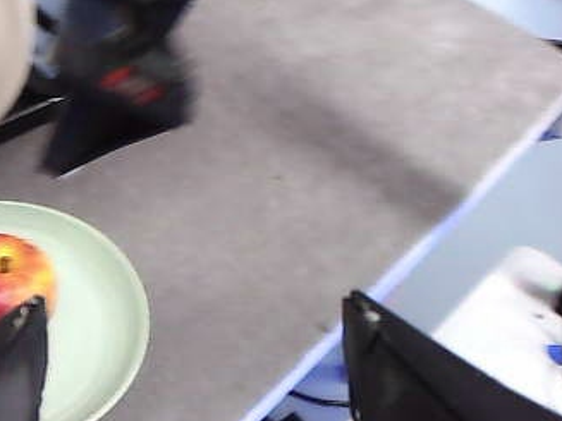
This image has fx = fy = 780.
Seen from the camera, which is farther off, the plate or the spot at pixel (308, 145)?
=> spot at pixel (308, 145)
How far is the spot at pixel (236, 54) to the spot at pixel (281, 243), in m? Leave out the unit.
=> 0.265
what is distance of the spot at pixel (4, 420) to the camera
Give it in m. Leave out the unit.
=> 0.105
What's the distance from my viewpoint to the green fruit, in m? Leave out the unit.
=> not in this picture
